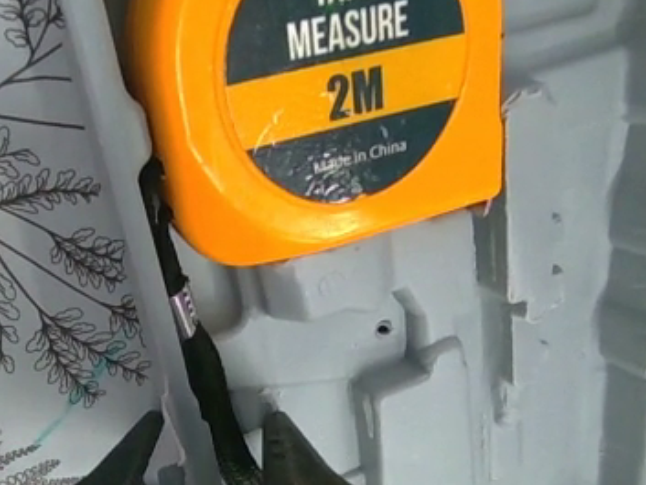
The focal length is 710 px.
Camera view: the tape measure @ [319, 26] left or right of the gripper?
right
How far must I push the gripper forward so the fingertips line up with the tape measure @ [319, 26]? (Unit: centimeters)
around 1.8 cm
